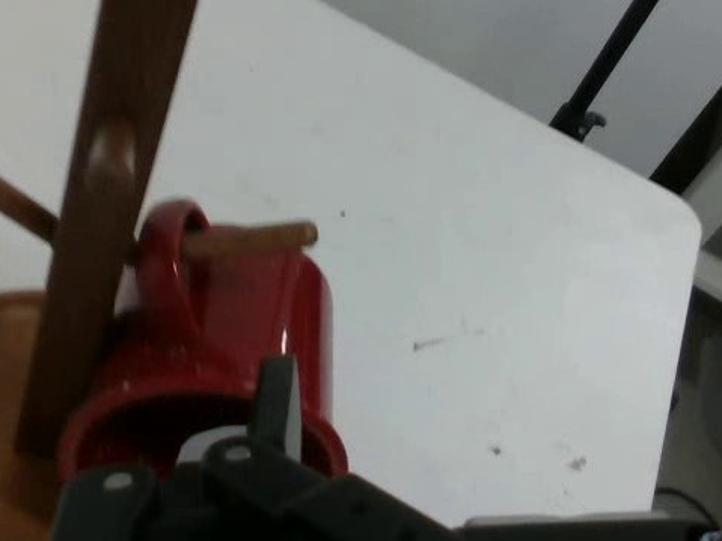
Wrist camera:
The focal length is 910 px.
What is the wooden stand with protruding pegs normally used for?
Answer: It is normally used for hanging mugs by their handles.
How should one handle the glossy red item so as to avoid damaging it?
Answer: It should be gripped gently but securely and kept from striking hard surfaces.
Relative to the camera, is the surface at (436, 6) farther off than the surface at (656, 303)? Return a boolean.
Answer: true
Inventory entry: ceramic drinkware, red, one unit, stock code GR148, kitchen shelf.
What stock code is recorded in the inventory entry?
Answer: Stock code GR148.
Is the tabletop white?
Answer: Yes, the tabletop is white.
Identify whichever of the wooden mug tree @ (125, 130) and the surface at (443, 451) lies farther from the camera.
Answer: the surface at (443, 451)
